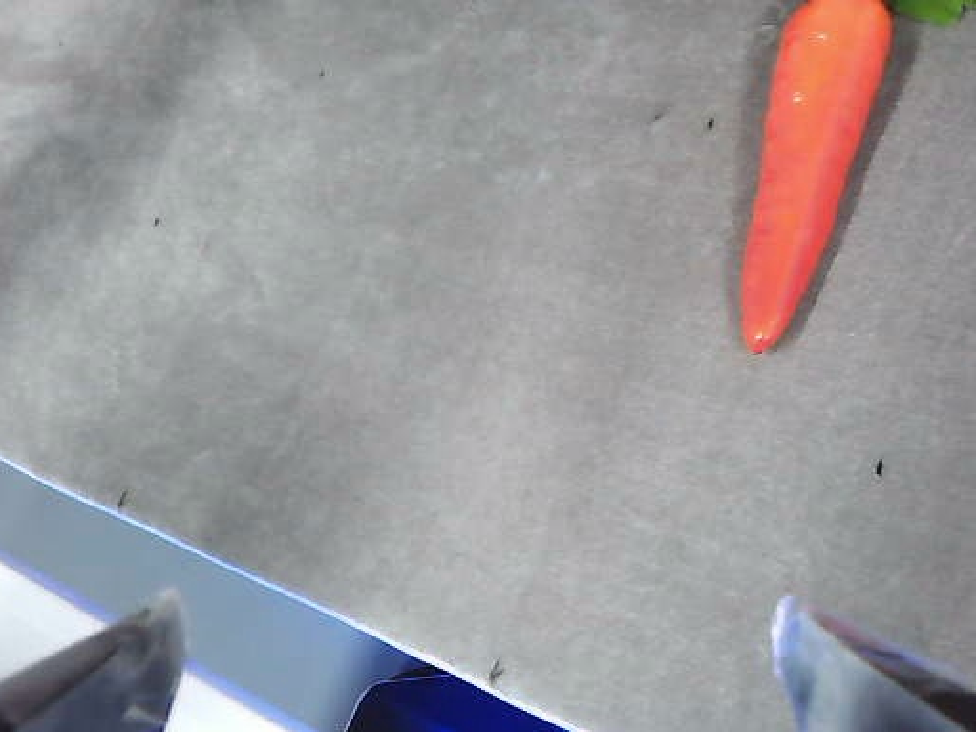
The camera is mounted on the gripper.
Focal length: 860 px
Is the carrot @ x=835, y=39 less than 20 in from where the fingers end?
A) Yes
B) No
A
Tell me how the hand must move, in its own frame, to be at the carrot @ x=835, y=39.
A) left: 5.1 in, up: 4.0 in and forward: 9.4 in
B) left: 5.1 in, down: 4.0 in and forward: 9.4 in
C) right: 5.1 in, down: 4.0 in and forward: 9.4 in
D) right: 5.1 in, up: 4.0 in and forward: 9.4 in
D
